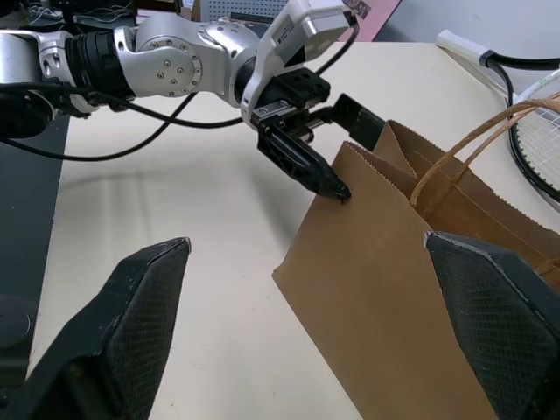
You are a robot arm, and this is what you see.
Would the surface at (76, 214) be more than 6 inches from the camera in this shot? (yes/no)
Yes.
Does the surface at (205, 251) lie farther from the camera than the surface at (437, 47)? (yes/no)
No.
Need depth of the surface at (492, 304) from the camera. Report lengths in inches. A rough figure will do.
The depth is 3 inches.
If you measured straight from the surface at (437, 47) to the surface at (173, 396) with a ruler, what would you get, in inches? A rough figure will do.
Best guess: 32 inches.
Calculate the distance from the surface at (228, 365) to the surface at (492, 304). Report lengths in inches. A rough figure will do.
Around 9 inches, point to point.
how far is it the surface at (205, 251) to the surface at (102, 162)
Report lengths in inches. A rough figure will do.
6 inches or so.
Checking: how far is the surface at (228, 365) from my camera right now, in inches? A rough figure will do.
Roughly 10 inches from the viewpoint.
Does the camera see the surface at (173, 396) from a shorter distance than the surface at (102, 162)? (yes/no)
Yes.
